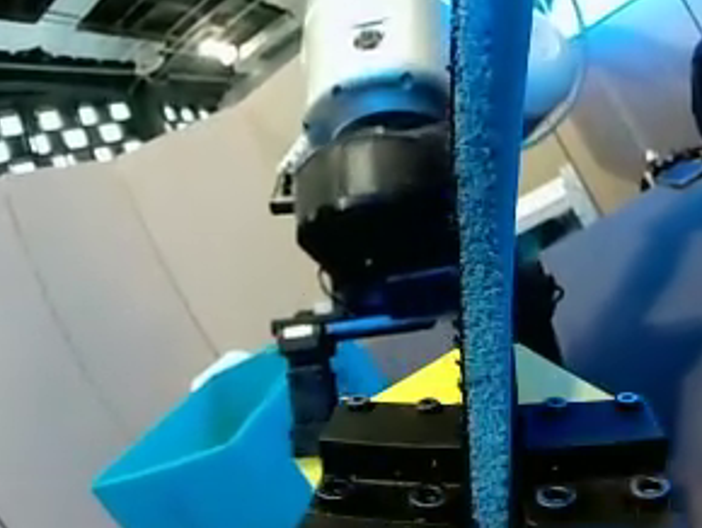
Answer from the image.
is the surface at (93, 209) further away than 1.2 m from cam Yes.
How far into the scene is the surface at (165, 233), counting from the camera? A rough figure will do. 2.5 m.
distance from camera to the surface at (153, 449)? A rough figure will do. Roughly 0.7 m from the viewpoint.
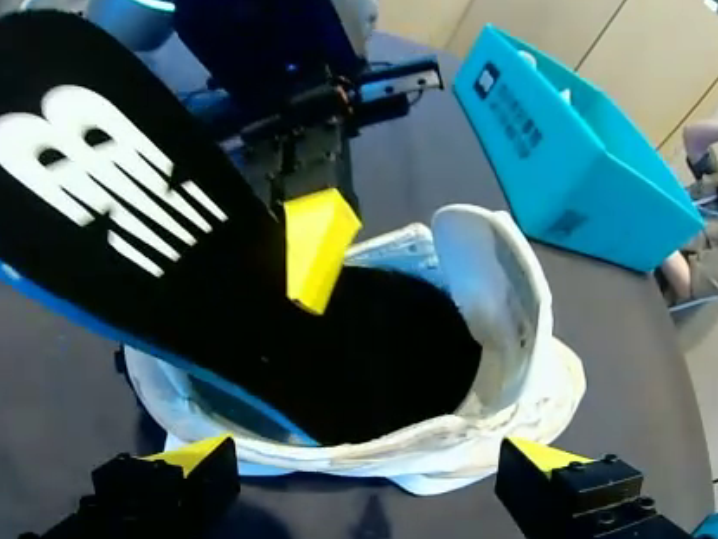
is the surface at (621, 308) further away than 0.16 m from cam Yes.
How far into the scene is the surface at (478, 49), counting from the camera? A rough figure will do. 0.5 m.
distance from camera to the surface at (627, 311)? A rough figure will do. Roughly 0.4 m from the viewpoint.
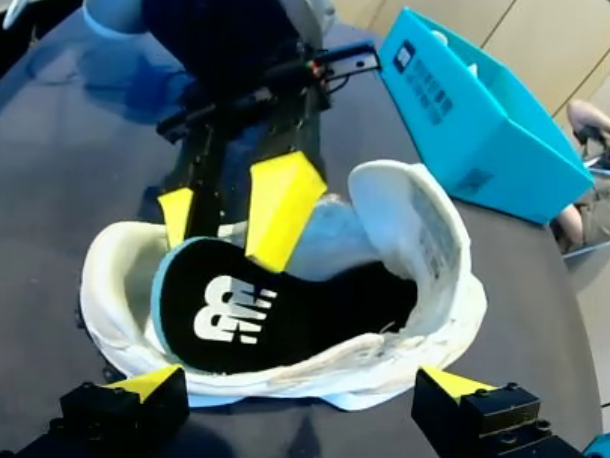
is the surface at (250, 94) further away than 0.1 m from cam Yes.
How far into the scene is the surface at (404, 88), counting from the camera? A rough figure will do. 0.5 m.
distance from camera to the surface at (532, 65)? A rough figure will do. Roughly 1.7 m from the viewpoint.
